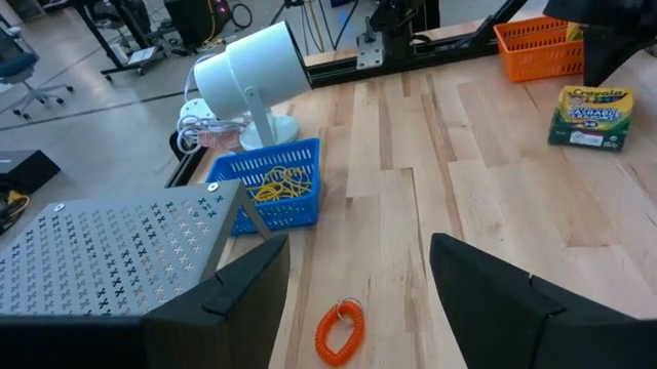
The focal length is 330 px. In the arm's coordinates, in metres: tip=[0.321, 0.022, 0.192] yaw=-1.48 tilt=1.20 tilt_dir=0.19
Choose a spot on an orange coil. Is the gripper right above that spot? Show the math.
Orange coil: pixel (343, 354)
Where the gripper would land: below the image
Error right in the image ≈ -0.053 m
Error up in the image ≈ 0.046 m
Image right, in the arm's axes = (cos(yaw), sin(yaw)) = (cos(-1.48), sin(-1.48)) = (0.091, -0.996)
Image up, in the arm's axes = (-sin(yaw), cos(yaw)) = (0.996, 0.091)
Move = error right × image right + error up × image up = -0.053 × (0.091, -0.996) + 0.046 × (0.996, 0.091) = (0.041, 0.057) m
Target = tip + move = (0.321, 0.022) + (0.041, 0.057) = (0.362, 0.079) m
Length of the move = √(0.041² + 0.057²) = 0.070 m
Lined up (within 0.02 m)? 0.070 ≥ 0.02, so no
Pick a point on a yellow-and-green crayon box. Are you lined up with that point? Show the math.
Yellow-and-green crayon box: pixel (591, 119)
Where the gripper would land: below the image
Error right in the image ≈ 0.252 m
Error up in the image ≈ 0.265 m
Image right, in the arm's axes = (cos(yaw), sin(yaw)) = (cos(-1.48), sin(-1.48)) = (0.091, -0.996)
Image up, in the arm's axes = (-sin(yaw), cos(yaw)) = (0.996, 0.091)
Move = error right × image right + error up × image up = 0.252 × (0.091, -0.996) + 0.265 × (0.996, 0.091) = (0.287, -0.227) m
Target = tip + move = (0.321, 0.022) + (0.287, -0.227) = (0.608, -0.205) m
Length of the move = √(0.287² + (-0.227)²) = 0.366 m
Lined up (within 0.02 m)? 0.366 ≥ 0.02, so no
